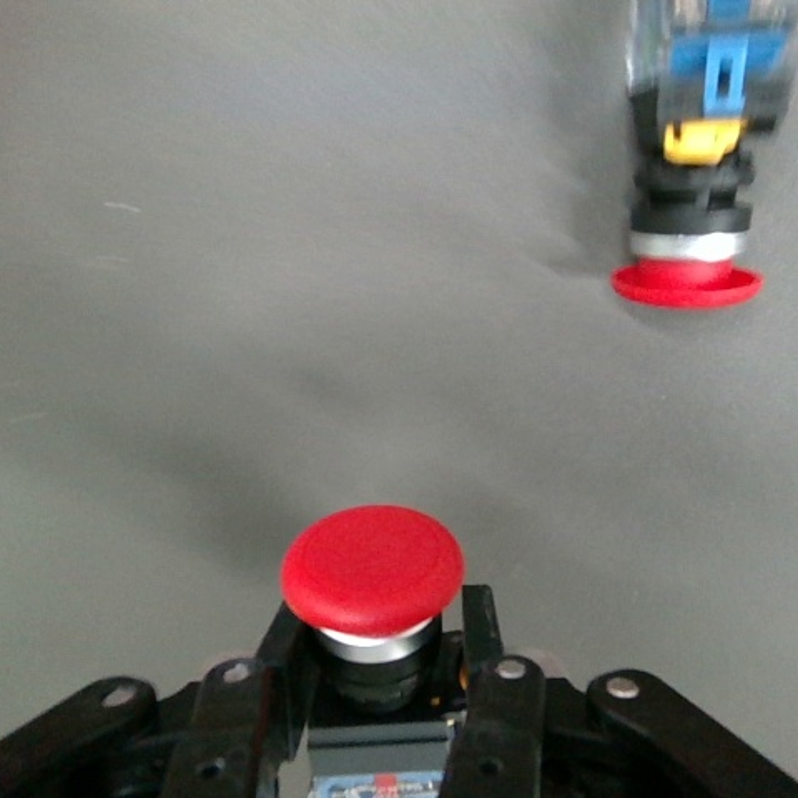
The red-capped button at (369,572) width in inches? 1.5 inches.
